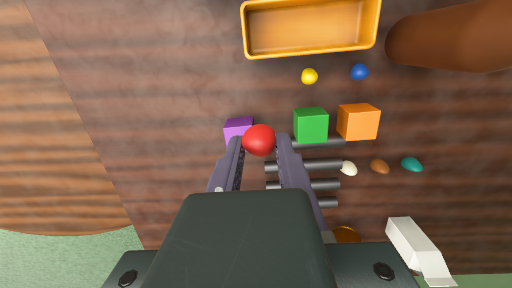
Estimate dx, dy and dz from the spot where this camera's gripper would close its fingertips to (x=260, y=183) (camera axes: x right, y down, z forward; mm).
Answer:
(7, 87, 274)

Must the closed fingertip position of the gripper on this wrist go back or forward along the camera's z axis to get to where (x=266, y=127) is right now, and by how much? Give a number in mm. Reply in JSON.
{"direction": "back", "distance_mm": 20}

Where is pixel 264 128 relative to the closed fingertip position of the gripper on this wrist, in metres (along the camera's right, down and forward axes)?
(0.003, -0.011, -0.021)

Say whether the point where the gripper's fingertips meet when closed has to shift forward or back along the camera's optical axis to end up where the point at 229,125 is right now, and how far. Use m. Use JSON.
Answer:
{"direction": "forward", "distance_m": 0.173}

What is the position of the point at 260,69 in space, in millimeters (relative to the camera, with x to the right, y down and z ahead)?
(8, -125, 340)

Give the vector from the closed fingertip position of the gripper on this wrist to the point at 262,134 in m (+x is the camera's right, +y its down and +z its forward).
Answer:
(0.001, -0.006, -0.025)

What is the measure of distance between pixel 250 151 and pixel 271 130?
0.022 metres

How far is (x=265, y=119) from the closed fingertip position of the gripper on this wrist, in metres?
0.215

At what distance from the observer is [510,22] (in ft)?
0.543

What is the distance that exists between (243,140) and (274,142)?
0.023 metres

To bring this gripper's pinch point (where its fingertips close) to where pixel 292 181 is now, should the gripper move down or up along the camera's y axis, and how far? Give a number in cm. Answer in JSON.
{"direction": "down", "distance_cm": 2.0}

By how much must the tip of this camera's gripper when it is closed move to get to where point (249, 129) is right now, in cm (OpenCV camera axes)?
(-0.8, -1.0, -1.9)

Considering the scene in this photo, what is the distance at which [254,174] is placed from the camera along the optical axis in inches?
17.04

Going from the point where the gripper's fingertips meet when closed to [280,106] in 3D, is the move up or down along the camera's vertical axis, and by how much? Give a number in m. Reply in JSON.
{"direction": "up", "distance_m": 0.067}

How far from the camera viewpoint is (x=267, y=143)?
14.3 cm

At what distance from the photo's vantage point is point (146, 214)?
0.492 m

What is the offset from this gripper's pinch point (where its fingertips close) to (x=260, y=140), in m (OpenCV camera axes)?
(0.000, -0.002, -0.027)

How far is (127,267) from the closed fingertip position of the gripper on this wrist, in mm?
123

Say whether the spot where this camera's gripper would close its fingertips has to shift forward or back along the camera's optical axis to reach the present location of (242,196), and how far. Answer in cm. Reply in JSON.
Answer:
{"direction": "back", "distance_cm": 12.0}

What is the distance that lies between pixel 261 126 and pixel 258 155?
0.022 metres
